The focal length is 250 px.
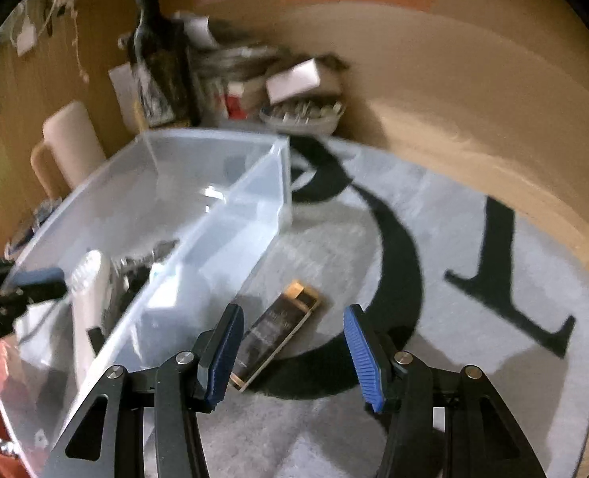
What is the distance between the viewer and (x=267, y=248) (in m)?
0.19

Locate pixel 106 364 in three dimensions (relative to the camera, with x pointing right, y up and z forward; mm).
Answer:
(-73, -47, 65)

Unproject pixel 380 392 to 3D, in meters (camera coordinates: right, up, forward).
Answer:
(0.027, -0.046, 0.061)

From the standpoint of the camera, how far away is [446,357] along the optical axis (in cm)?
12.6

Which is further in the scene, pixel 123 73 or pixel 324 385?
pixel 123 73

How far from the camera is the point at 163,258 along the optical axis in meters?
0.17

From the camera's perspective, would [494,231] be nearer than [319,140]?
Yes

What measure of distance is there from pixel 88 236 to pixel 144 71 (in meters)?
0.19

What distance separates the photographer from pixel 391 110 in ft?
0.91

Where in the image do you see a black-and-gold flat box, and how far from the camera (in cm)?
(277, 332), 13.8 cm

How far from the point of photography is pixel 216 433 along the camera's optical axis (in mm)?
103

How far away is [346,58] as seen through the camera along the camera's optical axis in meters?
0.26

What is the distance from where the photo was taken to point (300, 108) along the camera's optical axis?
0.869 feet

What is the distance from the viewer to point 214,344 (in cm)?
8.1

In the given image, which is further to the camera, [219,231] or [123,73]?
[123,73]

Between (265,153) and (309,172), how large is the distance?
0.10 meters

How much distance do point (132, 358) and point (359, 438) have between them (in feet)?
0.41

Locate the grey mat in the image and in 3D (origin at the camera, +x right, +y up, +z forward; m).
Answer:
[478,266], at (0.158, -0.021, 0.168)

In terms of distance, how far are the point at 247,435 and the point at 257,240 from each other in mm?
130
